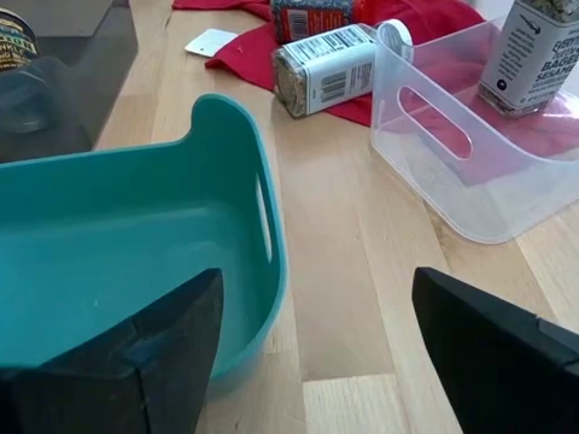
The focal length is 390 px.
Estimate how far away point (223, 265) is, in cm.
23.2
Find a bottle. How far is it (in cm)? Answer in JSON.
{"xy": [537, 48], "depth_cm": 25.7}
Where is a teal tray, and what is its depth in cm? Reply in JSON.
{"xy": [80, 241], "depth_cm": 24.3}
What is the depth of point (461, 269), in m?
0.23
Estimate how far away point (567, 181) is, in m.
0.20
